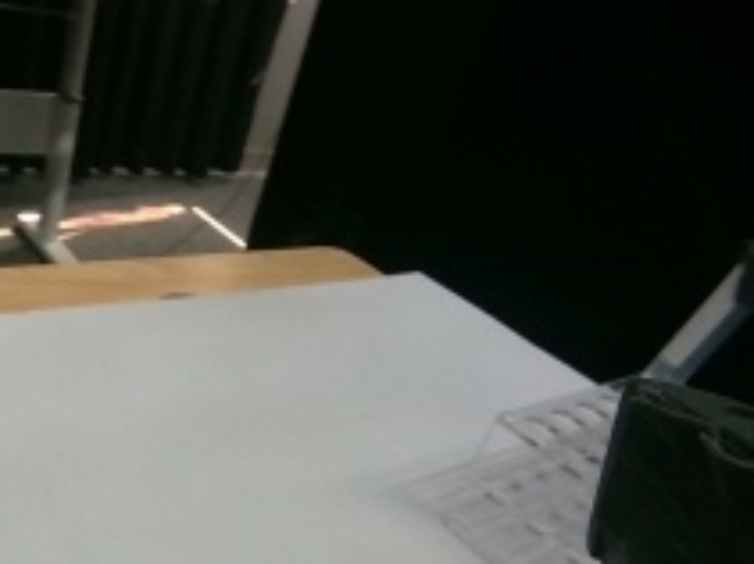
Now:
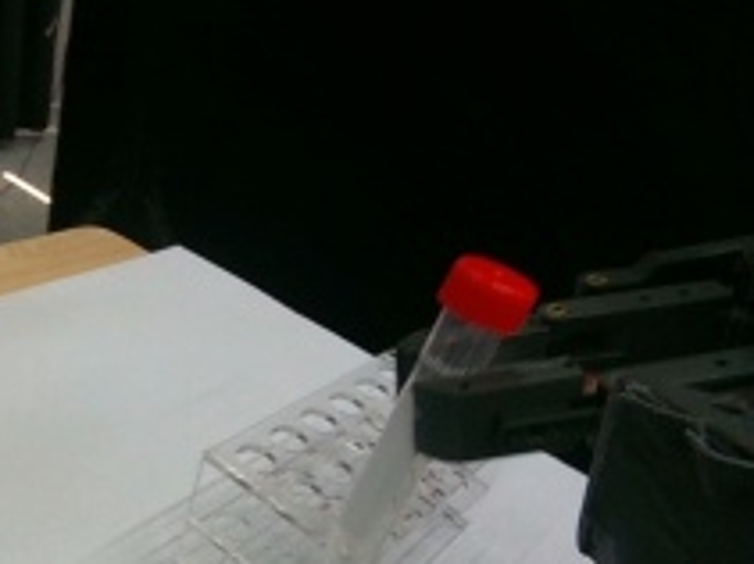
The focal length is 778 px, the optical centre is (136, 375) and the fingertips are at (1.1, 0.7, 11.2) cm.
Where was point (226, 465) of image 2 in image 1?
[526, 423]
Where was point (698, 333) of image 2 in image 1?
out of view
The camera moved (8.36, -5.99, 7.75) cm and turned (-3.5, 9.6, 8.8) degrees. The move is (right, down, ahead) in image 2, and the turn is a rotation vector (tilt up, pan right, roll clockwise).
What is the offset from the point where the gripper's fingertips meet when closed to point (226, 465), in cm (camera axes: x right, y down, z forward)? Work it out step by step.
Same point in image 1: (526, 423)
Lens distortion: small
Corrected for the turn = (526, 423) rotated by (3.5, -9.6, -8.8) degrees = (374, 327)
Disparity in x = 374 − 226 = 148 px
Pixels from centre = 374 − 136 = 238 px
Depth = (focal length × move right − pixels from centre × move ahead) / disparity = (778 × 8.36 − 238 × 7.75) / 148 = (6504.08 − 1844.5) / 148 = 4659.58 / 148 = 31.5 cm
Right of the camera = (x − centre x) × depth / focal length = (226 − 136) × 31.5 / 778 = 3.6 cm
Down from the camera = (y − centre y) × depth / focal length = (465 − 375) × 31.5 / 778 = 3.6 cm
From the fingertips = (right, down, depth) − fingertips = (3.6, 3.6, 31.5) − (1.1, 0.7, 11.2) = (2.5, 2.9, 20.3) cm
Is that point where the fingertips would close? no
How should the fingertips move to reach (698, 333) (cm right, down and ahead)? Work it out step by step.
Same point in image 1: out of view, so can't triangulate
Depth by eye ≈ 21.7 cm
Right of the camera ≈ 15.9 cm
Down from the camera ≈ -1.2 cm
From the fingertips = (right, down, depth) − fingertips = (15.9, -1.2, 21.7) − (1.1, 0.7, 11.2) = (14.8, -1.9, 10.5) cm
Is that point where the fingertips would close? no
